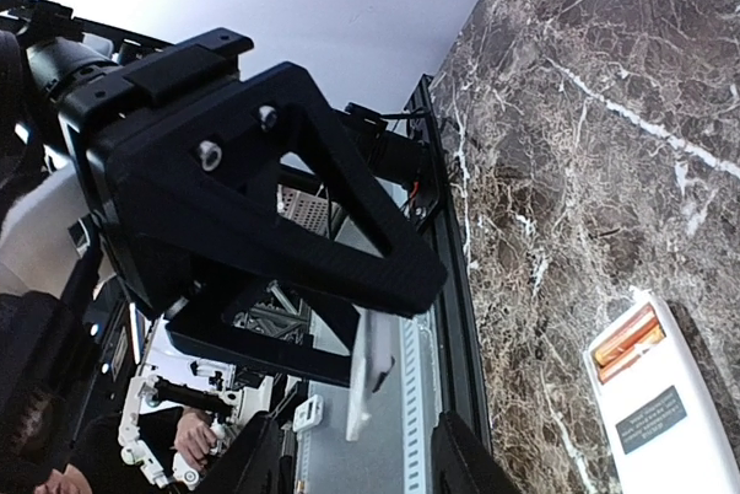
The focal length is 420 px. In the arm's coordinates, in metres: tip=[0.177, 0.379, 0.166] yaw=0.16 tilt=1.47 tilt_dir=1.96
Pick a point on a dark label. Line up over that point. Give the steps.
Dark label: at (654, 418)
Where the gripper would land: (663, 439)
Gap right in the image ≈ -0.001 m
Gap up in the image ≈ 0.011 m
Image right, in the arm's axes = (cos(yaw), sin(yaw)) = (cos(0.16), sin(0.16)) = (0.987, 0.159)
Image up, in the arm's axes = (-sin(yaw), cos(yaw)) = (-0.159, 0.987)
Move = gap right × image right + gap up × image up = -0.001 × (0.987, 0.159) + 0.011 × (-0.159, 0.987) = (-0.003, 0.011) m
Goal = tip + move = (0.177, 0.379) + (-0.003, 0.011) = (0.174, 0.390) m
Distance to move = √((-0.003)² + 0.011²) = 0.011 m
Already lined up (within 0.02 m)? 0.011 < 0.02, so yes
